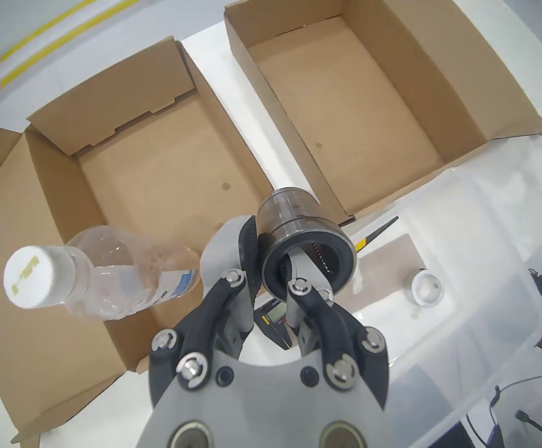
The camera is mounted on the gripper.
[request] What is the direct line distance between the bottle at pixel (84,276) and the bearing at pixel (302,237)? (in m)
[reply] Approx. 0.118 m
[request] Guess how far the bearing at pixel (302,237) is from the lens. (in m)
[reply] Approx. 0.109 m
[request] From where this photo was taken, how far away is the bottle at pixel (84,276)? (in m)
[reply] Approx. 0.102 m
